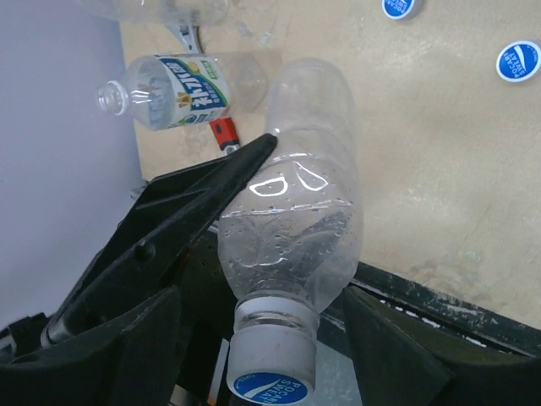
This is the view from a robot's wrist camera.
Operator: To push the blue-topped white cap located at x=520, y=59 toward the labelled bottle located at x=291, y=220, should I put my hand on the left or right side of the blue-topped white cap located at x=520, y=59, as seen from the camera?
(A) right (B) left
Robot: A
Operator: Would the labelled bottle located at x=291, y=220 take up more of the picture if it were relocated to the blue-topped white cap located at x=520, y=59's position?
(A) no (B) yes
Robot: A
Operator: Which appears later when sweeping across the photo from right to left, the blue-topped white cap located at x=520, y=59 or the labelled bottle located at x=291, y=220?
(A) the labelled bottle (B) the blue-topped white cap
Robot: A
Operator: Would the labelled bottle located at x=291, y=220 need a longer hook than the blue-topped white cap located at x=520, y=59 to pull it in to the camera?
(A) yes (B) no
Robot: B
